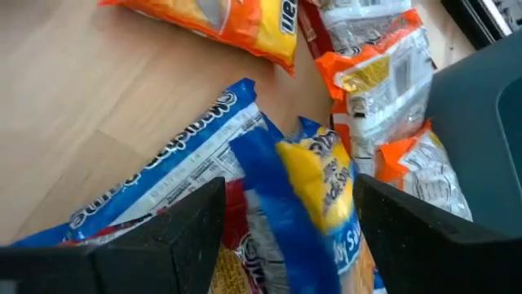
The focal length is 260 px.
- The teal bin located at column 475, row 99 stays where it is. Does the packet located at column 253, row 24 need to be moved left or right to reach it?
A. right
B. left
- A.
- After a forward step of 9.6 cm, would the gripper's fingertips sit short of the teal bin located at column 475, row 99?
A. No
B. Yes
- B.
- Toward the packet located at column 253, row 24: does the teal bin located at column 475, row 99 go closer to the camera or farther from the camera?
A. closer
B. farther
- A.
